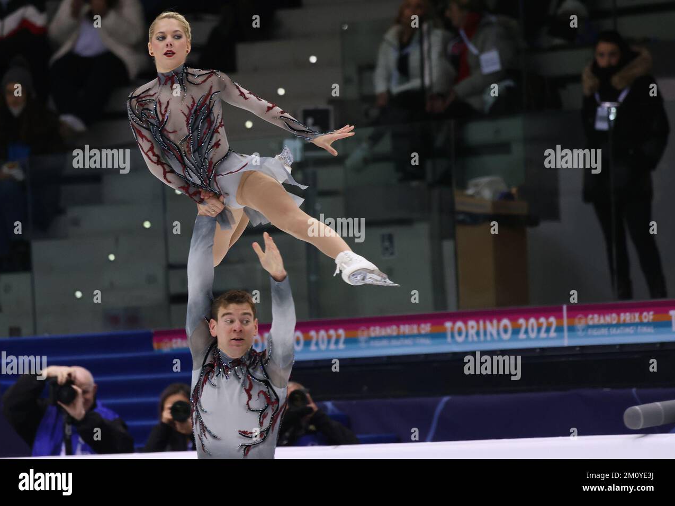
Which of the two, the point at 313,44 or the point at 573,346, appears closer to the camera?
the point at 573,346

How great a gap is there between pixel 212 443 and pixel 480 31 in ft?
24.2

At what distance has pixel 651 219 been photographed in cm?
1133

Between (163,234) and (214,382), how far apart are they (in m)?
6.59

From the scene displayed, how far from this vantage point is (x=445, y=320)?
11922mm

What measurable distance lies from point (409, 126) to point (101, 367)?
2700 millimetres

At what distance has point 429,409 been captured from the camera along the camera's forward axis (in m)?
11.2

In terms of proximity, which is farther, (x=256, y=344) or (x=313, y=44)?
(x=313, y=44)

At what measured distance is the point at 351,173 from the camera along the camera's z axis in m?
12.4

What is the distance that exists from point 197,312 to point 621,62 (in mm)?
6241

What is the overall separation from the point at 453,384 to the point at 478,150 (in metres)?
1.52

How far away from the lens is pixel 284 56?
16234mm

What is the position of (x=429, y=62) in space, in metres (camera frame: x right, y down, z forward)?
(0.62, -1.30, 13.52)

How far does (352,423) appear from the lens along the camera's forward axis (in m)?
11.4

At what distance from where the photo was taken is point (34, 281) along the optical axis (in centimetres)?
1368

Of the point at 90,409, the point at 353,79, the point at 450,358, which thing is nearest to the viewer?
the point at 90,409

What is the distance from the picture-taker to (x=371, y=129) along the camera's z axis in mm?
12485

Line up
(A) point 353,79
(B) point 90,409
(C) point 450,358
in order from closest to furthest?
(B) point 90,409, (C) point 450,358, (A) point 353,79

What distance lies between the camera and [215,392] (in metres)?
6.55

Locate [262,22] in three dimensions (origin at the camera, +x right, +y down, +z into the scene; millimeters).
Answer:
(-646, -1996, 17187)

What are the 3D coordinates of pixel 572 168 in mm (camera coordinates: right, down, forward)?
(1390, -502, 11735)

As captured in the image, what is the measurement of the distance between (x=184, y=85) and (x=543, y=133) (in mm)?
5378
